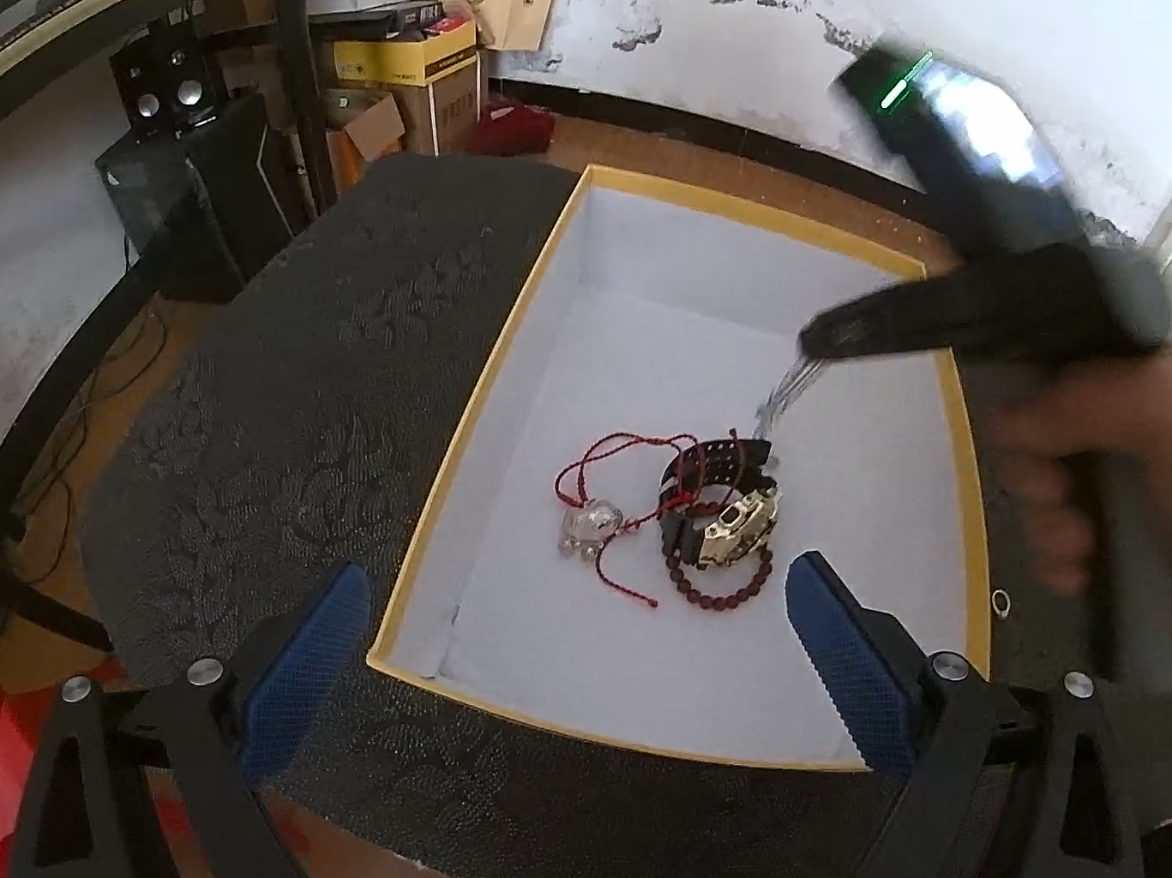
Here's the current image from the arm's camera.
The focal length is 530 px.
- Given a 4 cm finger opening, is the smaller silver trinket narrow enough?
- Yep
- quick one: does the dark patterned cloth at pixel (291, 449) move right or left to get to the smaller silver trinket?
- Right
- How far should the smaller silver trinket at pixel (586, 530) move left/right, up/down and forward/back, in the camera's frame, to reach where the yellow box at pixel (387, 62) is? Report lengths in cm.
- 43.5 cm to the left / 86.8 cm up / 68.2 cm forward
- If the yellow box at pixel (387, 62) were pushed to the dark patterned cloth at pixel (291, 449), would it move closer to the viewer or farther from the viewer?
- Closer
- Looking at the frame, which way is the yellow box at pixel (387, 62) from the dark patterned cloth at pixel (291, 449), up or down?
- Up
